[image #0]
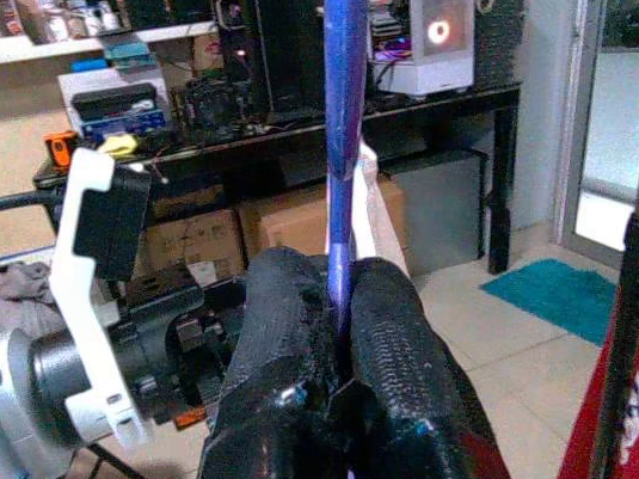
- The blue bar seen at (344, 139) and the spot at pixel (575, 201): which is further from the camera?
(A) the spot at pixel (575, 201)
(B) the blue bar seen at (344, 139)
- A
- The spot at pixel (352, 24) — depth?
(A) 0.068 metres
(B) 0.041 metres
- A
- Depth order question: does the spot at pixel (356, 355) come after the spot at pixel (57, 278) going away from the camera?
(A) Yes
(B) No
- B
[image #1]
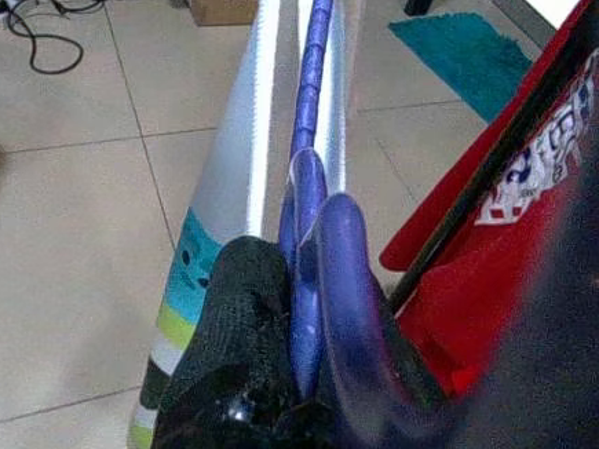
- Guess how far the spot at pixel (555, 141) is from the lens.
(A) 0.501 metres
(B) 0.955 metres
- A
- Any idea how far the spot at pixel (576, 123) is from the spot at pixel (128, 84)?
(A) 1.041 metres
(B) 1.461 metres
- A
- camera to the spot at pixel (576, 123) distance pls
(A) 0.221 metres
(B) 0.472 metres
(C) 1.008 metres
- B
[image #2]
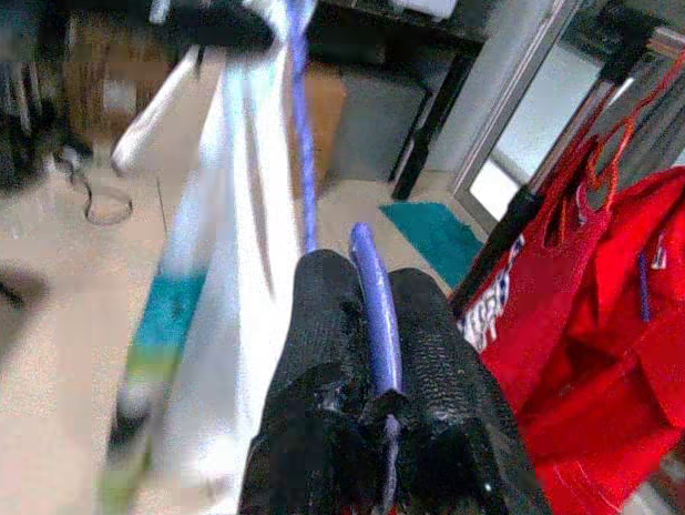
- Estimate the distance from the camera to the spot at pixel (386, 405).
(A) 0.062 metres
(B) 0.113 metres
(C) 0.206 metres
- A
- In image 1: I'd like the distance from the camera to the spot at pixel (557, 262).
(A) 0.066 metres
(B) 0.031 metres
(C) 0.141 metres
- A
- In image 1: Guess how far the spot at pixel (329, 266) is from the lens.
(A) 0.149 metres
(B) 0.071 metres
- B
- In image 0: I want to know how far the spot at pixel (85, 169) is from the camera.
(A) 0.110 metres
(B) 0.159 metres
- B
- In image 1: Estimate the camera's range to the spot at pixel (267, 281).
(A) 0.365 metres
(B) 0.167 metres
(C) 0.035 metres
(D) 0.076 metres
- D
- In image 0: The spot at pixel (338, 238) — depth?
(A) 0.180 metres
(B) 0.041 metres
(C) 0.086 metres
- C
